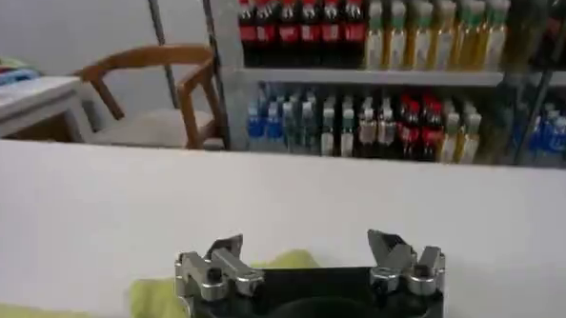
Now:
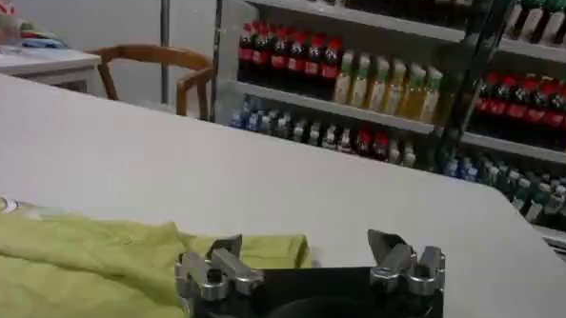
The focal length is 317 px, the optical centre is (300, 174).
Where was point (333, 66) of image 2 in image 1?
[358, 24]
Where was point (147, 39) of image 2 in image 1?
[141, 40]
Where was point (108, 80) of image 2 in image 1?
[106, 96]
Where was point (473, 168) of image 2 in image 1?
[562, 116]
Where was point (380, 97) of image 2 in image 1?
[426, 51]
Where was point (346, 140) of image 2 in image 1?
[388, 113]
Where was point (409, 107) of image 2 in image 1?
[466, 55]
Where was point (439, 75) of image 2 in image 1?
[505, 3]
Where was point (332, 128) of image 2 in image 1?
[368, 100]
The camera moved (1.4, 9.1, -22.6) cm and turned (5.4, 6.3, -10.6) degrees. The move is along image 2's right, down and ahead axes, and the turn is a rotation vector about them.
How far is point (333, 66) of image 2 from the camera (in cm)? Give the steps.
In image 1: (358, 24)
Lens distortion: small
Corrected for the turn = (358, 24) rotated by (-5.4, -6.3, 10.6) degrees = (344, 70)
Parallax in x = 344 − 333 = 11 px
Pixels from centre = 344 − 300 = 44 px
Depth = (focal length × move right − pixels from centre × move ahead) ÷ parallax = (317 × 1.4 − 44 × (-22.6)) ÷ 11 = (443.8 − (-994.4)) ÷ 11 = 1438.2 ÷ 11 = 130.7 cm
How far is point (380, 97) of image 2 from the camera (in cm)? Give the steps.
In image 1: (426, 51)
Lens distortion: small
Corrected for the turn = (426, 51) rotated by (-5.4, -6.3, 10.6) degrees = (401, 108)
Parallax in x = 401 − 380 = 21 px
Pixels from centre = 401 − 300 = 101 px
Depth = (focal length × move right − pixels from centre × move ahead) ÷ parallax = (317 × 1.4 − 101 × (-22.6)) ÷ 21 = (443.8 − (-2282.6)) ÷ 21 = 2726.4 ÷ 21 = 129.8 cm
